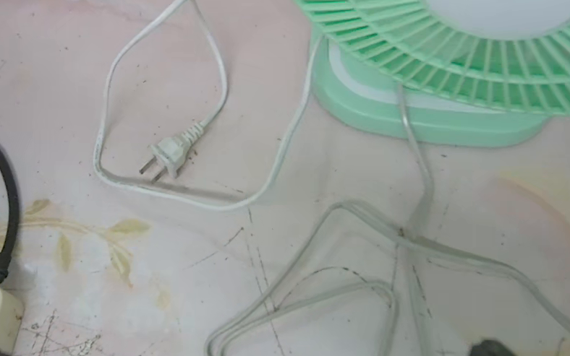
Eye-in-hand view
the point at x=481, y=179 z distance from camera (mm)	370
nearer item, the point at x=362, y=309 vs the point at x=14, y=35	point at x=362, y=309
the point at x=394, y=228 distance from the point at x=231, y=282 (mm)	116
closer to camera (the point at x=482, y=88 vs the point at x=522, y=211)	point at x=482, y=88
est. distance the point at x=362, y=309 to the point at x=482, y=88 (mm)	146
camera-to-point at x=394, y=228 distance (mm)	352
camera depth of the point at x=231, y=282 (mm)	334
